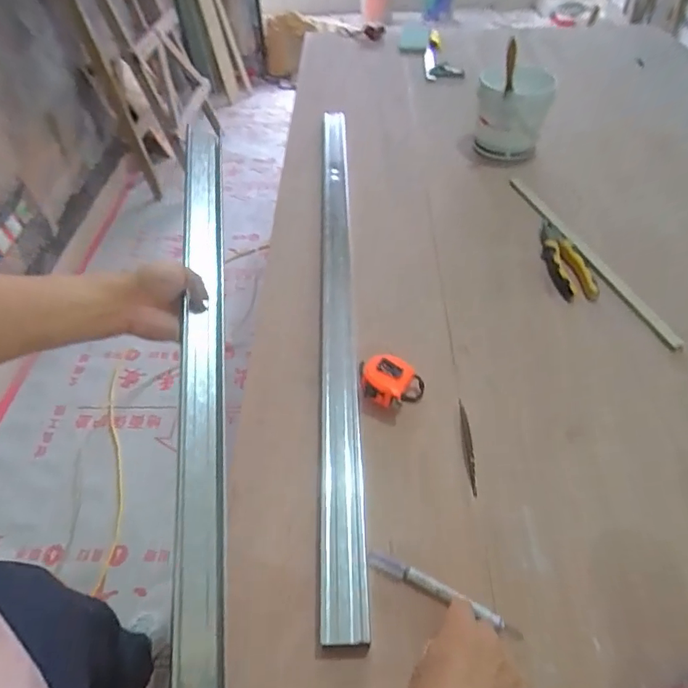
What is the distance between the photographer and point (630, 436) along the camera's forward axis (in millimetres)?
625

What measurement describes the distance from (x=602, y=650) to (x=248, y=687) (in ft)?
1.10

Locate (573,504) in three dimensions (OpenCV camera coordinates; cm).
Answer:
(26.9, 18.8, 55.9)

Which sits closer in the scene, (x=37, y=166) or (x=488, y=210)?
(x=488, y=210)

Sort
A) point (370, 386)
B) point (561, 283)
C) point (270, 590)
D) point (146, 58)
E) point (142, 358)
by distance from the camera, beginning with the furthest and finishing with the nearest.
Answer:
point (146, 58)
point (142, 358)
point (561, 283)
point (370, 386)
point (270, 590)

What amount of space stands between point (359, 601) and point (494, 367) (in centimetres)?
37.6

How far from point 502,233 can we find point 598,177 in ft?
0.90

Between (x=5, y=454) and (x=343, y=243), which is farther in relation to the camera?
(x=5, y=454)

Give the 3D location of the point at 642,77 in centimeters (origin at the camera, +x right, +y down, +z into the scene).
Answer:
(89.8, -80.1, 143.9)

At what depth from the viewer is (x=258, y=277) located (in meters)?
1.91

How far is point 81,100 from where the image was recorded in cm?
195.9

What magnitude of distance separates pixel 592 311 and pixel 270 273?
1.35 m

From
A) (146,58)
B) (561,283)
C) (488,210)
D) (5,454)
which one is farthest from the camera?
(146,58)

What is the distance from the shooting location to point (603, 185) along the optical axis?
1010 millimetres

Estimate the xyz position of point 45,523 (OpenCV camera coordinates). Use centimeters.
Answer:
(-81.0, 48.7, 129.9)

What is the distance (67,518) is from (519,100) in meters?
1.52

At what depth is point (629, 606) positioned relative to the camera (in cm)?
48.5

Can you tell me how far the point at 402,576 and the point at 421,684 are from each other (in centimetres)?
11.9

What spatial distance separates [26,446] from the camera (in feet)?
4.69

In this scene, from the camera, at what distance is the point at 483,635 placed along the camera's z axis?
0.42m

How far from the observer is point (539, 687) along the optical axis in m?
0.43

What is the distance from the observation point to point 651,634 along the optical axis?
464 millimetres

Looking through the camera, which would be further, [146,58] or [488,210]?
[146,58]
